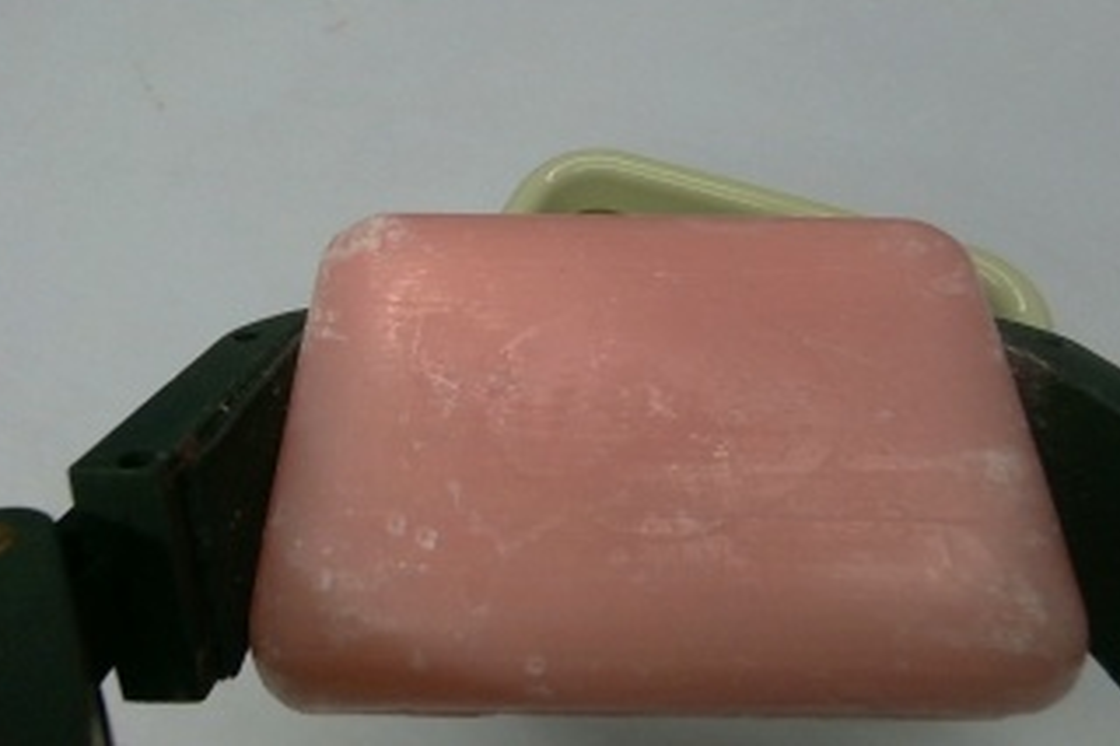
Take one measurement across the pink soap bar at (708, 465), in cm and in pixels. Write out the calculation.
Physical size ≈ 7.1 cm
Opposite edges: (281, 465), (1037, 465)
Apparent size = 1037 - 281 = 756 px
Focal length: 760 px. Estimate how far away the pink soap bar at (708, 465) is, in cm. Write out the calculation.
Distance from the camera = focal length * physical size / apparent size = 760 * 7.1 / 756 = 7.1 cm
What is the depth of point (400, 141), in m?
0.250
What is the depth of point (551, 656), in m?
0.063
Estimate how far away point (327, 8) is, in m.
0.297
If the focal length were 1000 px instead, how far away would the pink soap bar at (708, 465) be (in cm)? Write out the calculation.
Distance from the camera = focal length * physical size / apparent size = 1000 * 7.1 / 756 = 9.4 cm
